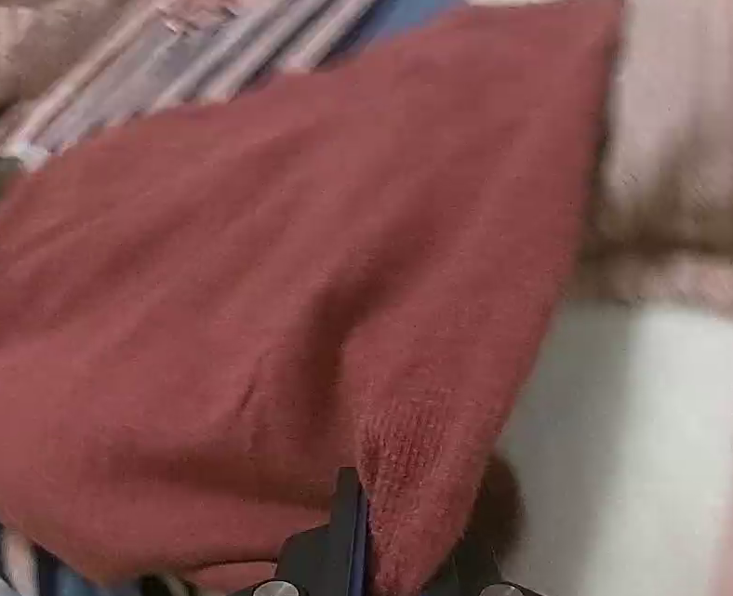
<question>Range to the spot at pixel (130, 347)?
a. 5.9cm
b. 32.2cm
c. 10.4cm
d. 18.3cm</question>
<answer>d</answer>
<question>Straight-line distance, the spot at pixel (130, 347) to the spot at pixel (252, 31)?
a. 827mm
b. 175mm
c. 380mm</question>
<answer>c</answer>
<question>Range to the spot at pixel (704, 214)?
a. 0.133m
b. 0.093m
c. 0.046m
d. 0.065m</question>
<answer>a</answer>
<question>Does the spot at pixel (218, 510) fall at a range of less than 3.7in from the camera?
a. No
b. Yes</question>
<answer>a</answer>
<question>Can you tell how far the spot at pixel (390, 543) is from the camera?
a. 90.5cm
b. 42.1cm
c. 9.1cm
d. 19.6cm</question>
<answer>c</answer>
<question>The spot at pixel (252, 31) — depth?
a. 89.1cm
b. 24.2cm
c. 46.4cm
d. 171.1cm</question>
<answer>c</answer>
